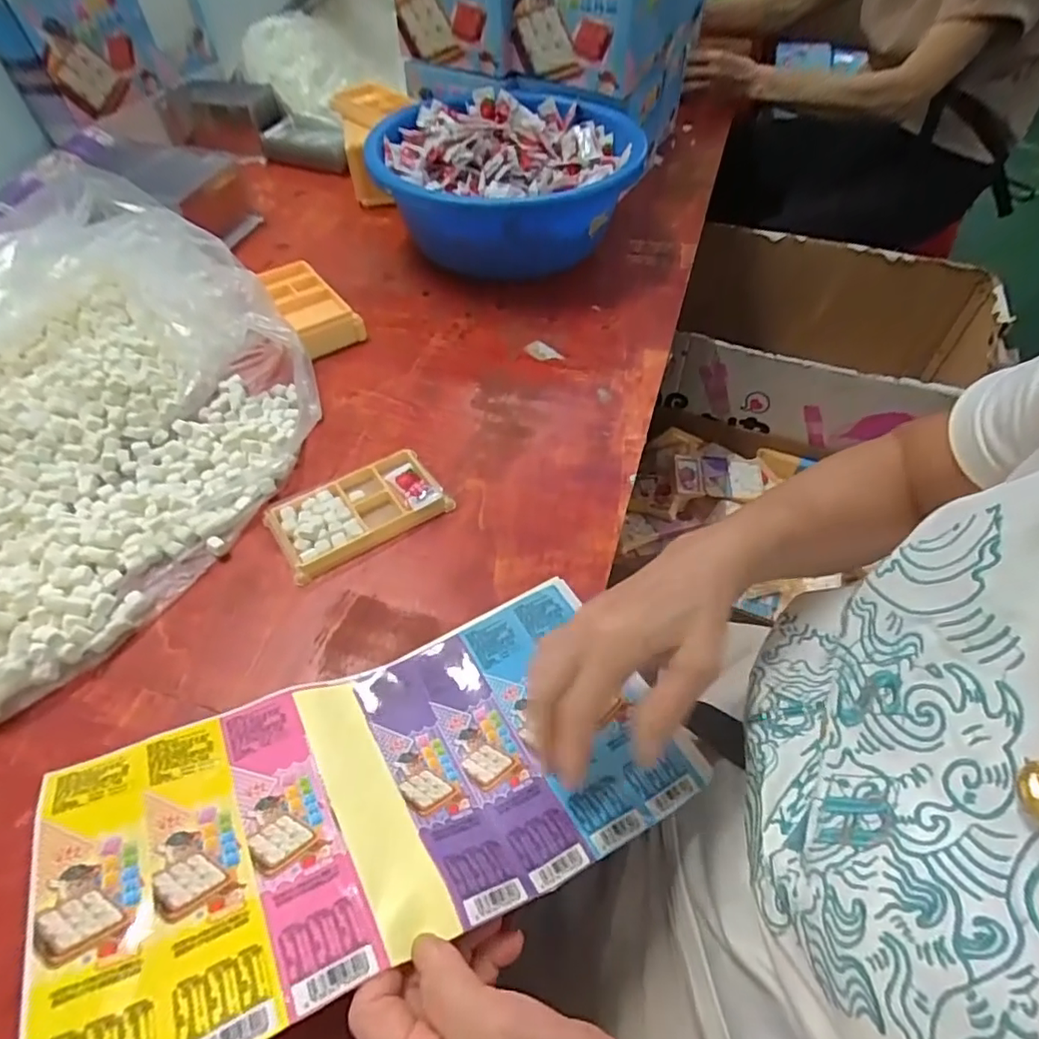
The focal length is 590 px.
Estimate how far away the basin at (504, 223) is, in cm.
72.9
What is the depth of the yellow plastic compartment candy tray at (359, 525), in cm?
48.8
